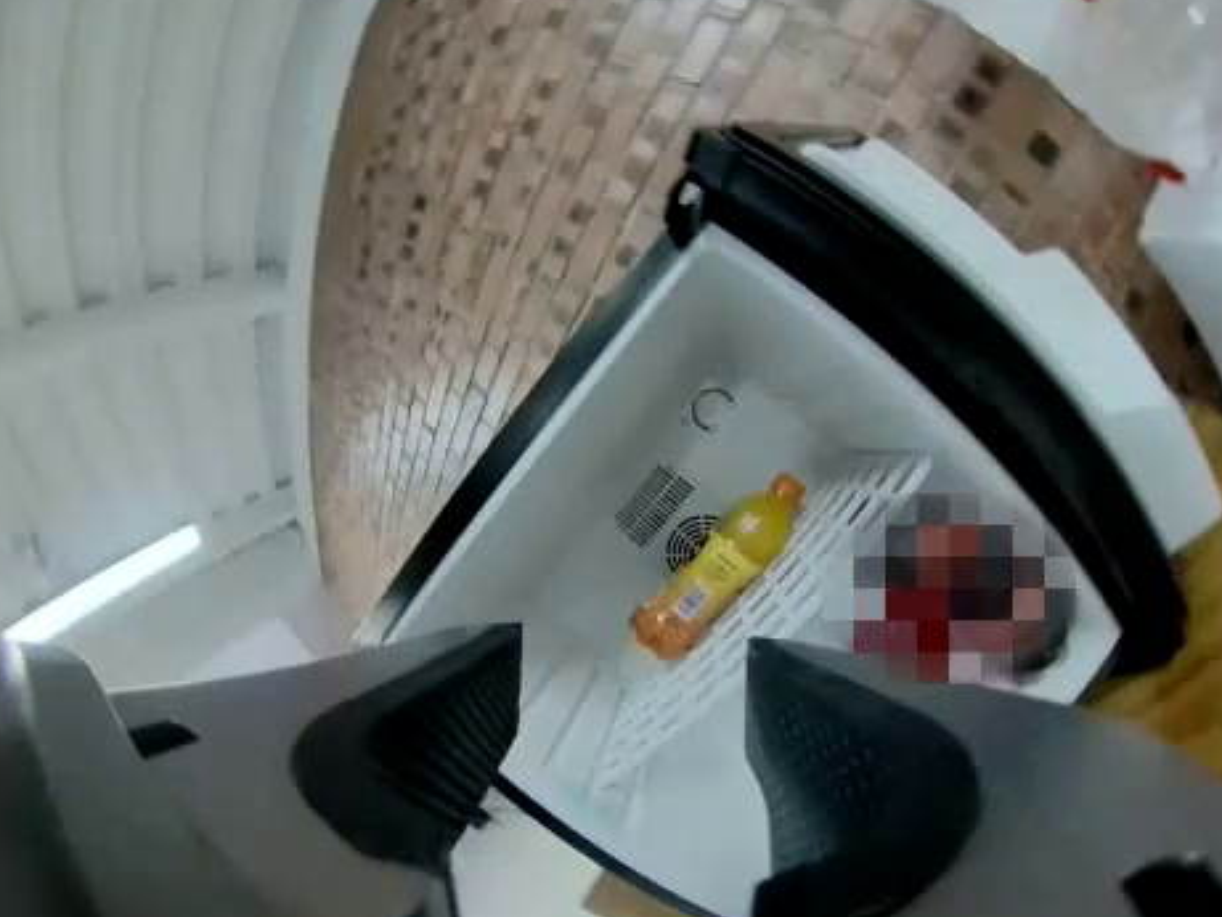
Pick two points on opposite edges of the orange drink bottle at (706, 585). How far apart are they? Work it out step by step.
Actual size ≈ 21.7 cm
Edges: (651, 648), (799, 481)
Apparent size = √((799 − 651)² + (648 − 481)²) = 223 px
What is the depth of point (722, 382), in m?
0.430
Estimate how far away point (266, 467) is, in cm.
195.8
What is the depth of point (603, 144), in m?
0.601
